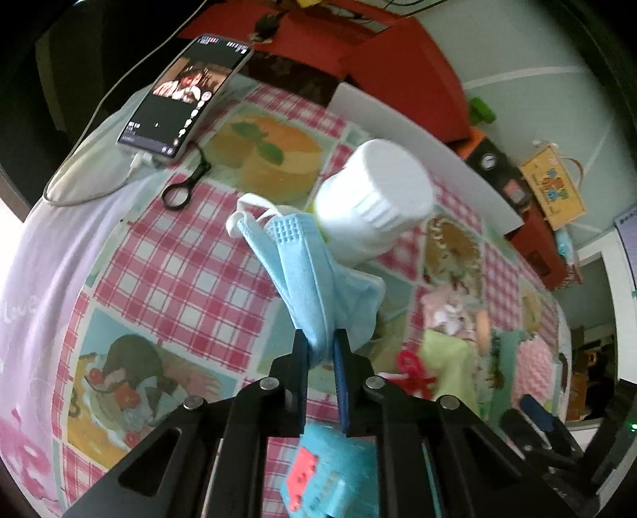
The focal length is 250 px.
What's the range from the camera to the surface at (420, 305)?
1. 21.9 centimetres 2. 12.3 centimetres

1

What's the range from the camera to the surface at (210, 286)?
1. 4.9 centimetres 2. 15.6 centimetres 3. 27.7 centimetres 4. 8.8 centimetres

2

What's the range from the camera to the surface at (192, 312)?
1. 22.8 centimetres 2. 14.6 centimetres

2

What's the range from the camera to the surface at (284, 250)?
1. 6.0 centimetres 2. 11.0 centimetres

2

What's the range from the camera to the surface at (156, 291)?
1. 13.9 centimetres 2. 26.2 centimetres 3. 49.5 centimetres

1

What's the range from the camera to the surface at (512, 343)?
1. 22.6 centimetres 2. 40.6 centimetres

1

